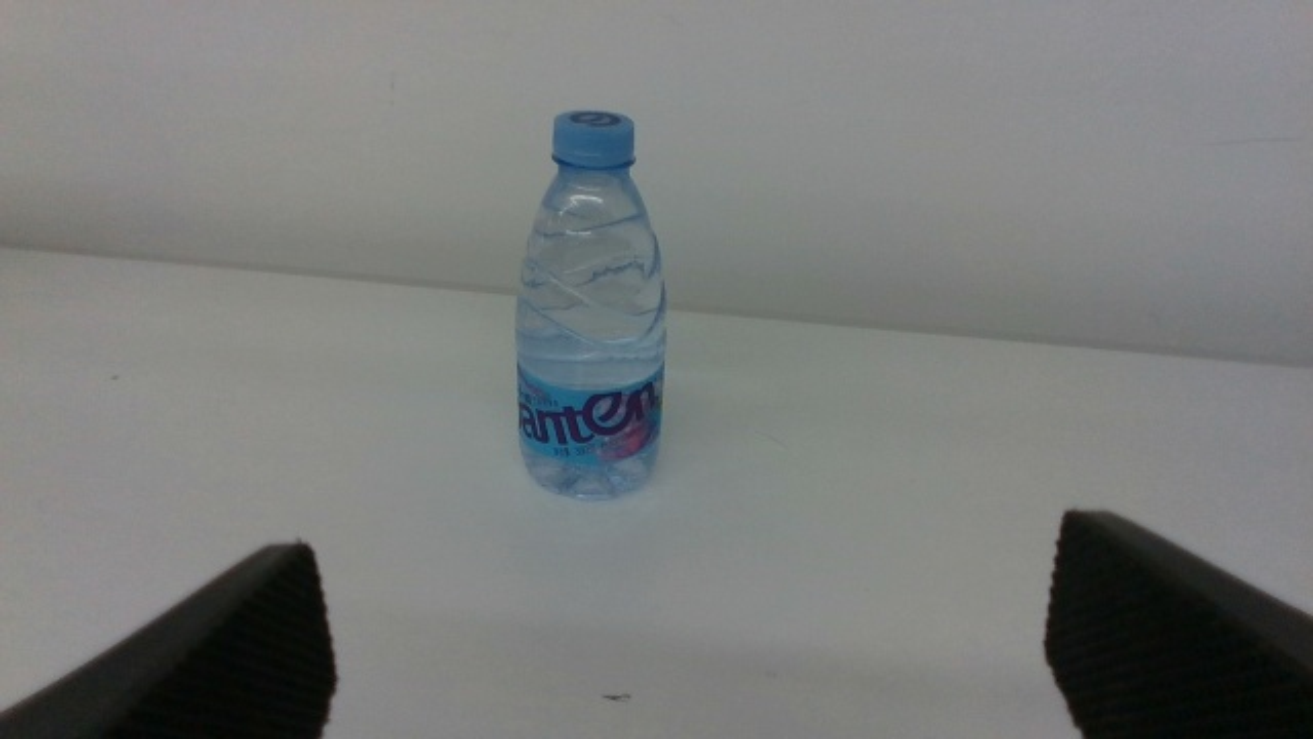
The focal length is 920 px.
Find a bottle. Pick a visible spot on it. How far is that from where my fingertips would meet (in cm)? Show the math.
Where the fingertips would meet: at (699, 624), depth ≈ 11.9 cm
Bottle: at (589, 306), depth ≈ 35.7 cm
Ahead = object depth − fingertip depth = 35.7 − 11.9 = 23.8 cm
Right of the fingertips ≈ -2.7 cm
Down from the fingertips ≈ -5.8 cm
Straight-line distance = √(ahead² + right² + down²) = √(23.8² + (-2.7)² + (-5.8)²) = 24.6 cm
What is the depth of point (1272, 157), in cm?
56.4
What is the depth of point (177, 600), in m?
0.34
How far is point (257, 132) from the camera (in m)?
0.60
